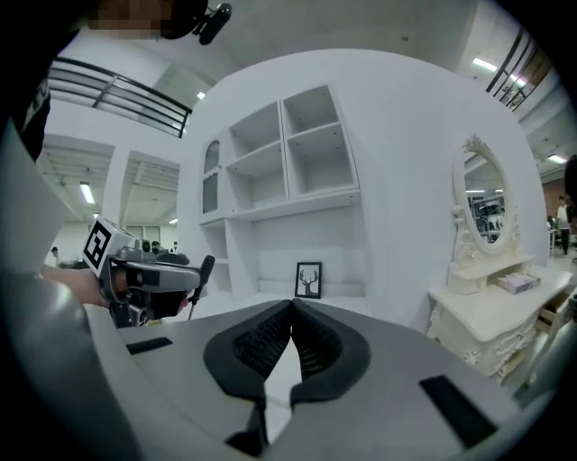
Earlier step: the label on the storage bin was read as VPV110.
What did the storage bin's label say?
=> The storage bin's label said VPV110.
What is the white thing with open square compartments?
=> It is a white shelving unit on the wall.
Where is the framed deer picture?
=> On the white desk, below the shelves
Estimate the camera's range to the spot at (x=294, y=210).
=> 74.5 cm
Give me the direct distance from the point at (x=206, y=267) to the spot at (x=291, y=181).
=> 52.7 cm
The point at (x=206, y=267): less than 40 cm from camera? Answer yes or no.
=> yes
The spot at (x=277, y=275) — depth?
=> 89.5 cm
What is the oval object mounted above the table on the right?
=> Mirror
